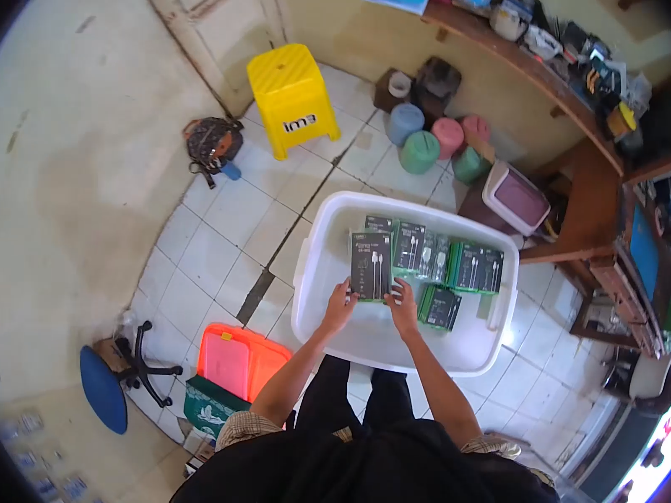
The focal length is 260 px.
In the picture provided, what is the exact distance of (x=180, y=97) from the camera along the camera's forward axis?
834 mm

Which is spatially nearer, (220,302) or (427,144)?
(427,144)

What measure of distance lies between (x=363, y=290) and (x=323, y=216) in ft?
0.986

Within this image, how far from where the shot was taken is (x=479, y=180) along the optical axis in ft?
3.372

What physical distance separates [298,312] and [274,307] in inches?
17.21

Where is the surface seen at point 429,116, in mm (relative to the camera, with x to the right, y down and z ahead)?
(420, -607, 992)

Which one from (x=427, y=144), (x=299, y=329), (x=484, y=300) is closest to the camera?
(x=299, y=329)

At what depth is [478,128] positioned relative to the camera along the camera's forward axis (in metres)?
0.975

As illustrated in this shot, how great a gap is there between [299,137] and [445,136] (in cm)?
67.8

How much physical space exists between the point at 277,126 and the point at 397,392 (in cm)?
107.5

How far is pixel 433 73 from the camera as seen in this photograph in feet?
2.697

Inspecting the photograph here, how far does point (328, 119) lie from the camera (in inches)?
41.82

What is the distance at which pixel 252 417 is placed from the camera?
273 mm

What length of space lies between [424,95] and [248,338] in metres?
1.361

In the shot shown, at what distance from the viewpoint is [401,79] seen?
0.953 meters

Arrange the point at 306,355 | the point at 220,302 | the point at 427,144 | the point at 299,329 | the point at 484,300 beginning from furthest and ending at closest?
the point at 220,302 > the point at 427,144 > the point at 484,300 > the point at 299,329 > the point at 306,355

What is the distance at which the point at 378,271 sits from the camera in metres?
0.565

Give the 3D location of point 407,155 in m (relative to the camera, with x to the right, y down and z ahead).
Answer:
(0.313, -0.414, 1.034)

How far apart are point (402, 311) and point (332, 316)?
14.4 centimetres

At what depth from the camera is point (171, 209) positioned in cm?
117.7

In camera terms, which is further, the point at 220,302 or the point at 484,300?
the point at 220,302

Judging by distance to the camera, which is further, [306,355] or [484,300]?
[484,300]

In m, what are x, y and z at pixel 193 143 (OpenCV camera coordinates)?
(-0.665, -0.493, 0.989)
